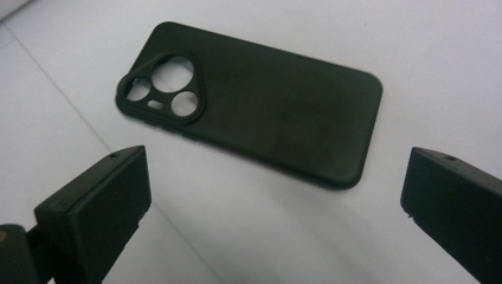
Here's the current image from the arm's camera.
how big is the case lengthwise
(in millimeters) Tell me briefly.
End to end, the case spans about 166 mm.
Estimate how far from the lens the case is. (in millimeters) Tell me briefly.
The case is at a depth of 164 mm.
